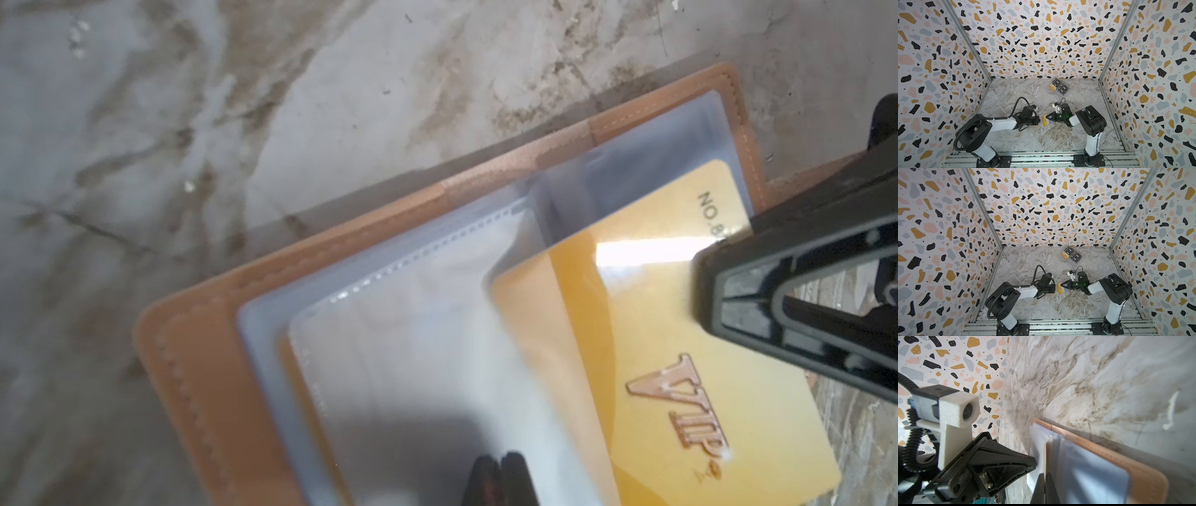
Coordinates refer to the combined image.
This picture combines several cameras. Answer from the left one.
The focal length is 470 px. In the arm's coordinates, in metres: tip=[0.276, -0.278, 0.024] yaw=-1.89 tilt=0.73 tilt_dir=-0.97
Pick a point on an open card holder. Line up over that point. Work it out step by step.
Open card holder: pixel (198, 379)
Where the gripper would land: (461, 462)
Offset right in the picture ≈ -0.052 m
Offset up in the picture ≈ 0.023 m
Picture right, in the arm's axes = (cos(yaw), sin(yaw)) = (cos(-1.89), sin(-1.89)) = (-0.314, -0.949)
Picture up, in the arm's axes = (-sin(yaw), cos(yaw)) = (0.949, -0.314)
Move = offset right · picture right + offset up · picture up = -0.052 · (-0.314, -0.949) + 0.023 · (0.949, -0.314) = (0.038, 0.042) m
New position = tip + move = (0.276, -0.278) + (0.038, 0.042) = (0.314, -0.236) m
Distance to move = √(0.038² + 0.042²) = 0.057 m
Lined up before the move (within 0.02 m)? 0.057 ≥ 0.02, so no
